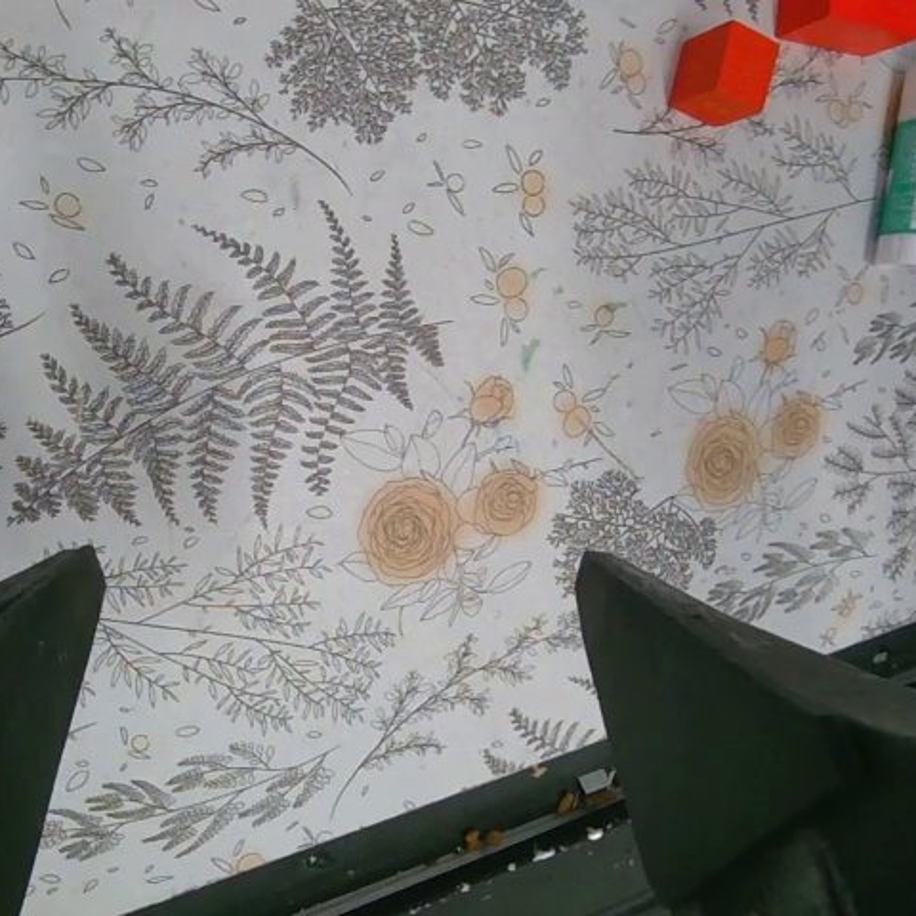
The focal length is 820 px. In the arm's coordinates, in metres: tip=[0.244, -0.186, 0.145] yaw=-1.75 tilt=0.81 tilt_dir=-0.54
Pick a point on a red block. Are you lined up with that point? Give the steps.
Red block: at (726, 58)
Spot straight below the gripper: (200, 472)
Gap right in the picture ≈ 0.185 m
Gap up in the picture ≈ 0.145 m
Picture right, in the arm's axes = (cos(yaw), sin(yaw)) = (cos(-1.75), sin(-1.75)) = (-0.178, -0.984)
Picture up, in the arm's axes = (-sin(yaw), cos(yaw)) = (0.984, -0.178)
Move = gap right * picture right + gap up * picture up = 0.185 * (-0.178, -0.984) + 0.145 * (0.984, -0.178) = (0.110, -0.208) m
New position = tip + move = (0.244, -0.186) + (0.110, -0.208) = (0.354, -0.394) m
Length of the move = sqrt(0.110^2 + (-0.208)^2) = 0.235 m
Lined up (within 0.02 m)? 0.235 >= 0.02, so no
